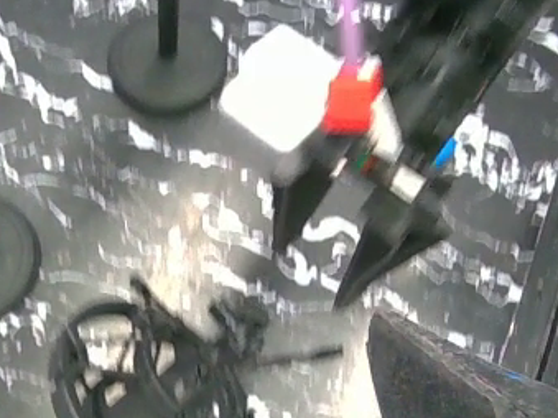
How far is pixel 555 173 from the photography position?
0.630m

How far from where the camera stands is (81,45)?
594 mm

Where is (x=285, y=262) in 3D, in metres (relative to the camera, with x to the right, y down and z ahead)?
(0.004, 0.046, 0.554)

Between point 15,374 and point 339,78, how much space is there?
380 millimetres

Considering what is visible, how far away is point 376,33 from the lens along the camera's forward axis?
65.0 cm

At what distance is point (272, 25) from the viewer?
63.4cm

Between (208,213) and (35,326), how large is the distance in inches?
6.83

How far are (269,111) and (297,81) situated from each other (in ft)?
0.056

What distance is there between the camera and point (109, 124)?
571mm

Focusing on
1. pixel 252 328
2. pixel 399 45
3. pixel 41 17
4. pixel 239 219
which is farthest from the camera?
pixel 41 17

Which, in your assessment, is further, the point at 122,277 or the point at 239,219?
the point at 239,219

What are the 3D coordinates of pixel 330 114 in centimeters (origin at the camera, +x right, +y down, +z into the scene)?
(1.8, -3.4, 24.0)

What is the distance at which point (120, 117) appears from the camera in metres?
0.574

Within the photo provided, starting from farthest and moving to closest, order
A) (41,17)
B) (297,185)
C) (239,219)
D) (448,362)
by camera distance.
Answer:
(41,17), (239,219), (297,185), (448,362)

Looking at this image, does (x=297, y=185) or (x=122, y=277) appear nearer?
(x=297, y=185)

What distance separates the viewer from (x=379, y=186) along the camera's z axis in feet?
0.985

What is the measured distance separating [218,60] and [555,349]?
386 mm

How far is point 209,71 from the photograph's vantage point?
1.942 feet

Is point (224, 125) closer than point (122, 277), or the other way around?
point (122, 277)

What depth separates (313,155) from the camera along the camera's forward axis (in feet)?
0.836

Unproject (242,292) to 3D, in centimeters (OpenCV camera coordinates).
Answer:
(-3.1, 7.0, 53.9)

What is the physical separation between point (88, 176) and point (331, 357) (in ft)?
0.846
